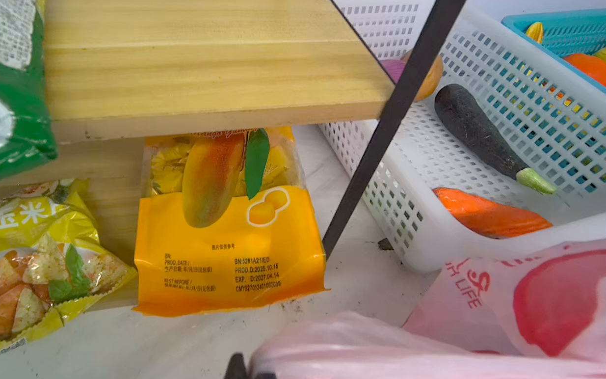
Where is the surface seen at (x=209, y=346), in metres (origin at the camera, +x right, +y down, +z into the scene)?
(-0.072, 0.110, 0.243)

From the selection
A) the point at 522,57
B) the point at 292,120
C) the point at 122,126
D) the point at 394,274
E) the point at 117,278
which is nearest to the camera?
the point at 122,126

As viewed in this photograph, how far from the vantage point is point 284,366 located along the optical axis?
0.091 m

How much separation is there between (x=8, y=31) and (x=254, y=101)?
100 millimetres

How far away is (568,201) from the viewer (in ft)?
1.265

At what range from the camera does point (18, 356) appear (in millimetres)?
206

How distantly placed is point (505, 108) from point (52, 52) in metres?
0.463

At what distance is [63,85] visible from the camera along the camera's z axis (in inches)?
5.05

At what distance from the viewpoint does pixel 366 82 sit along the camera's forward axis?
0.173 metres

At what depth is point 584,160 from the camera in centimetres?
38.2

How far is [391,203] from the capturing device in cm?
29.4

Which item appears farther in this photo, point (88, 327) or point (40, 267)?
point (88, 327)

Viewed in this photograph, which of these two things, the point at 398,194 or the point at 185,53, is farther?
the point at 398,194

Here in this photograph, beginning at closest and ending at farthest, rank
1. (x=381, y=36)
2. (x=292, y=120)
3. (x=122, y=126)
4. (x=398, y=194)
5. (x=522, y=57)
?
1. (x=122, y=126)
2. (x=292, y=120)
3. (x=398, y=194)
4. (x=522, y=57)
5. (x=381, y=36)

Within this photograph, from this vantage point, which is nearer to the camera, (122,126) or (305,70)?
(122,126)

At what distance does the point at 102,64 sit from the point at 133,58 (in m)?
0.014

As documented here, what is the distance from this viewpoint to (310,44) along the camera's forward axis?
18.8 centimetres

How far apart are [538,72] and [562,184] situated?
0.384 ft

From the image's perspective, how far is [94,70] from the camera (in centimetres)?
13.8

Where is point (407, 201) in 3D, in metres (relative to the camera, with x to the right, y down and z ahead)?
(0.076, 0.008, 0.265)

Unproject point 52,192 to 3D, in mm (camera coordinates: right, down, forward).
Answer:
(-199, 2, 234)

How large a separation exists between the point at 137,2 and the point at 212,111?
0.101 metres

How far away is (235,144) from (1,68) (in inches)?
6.63
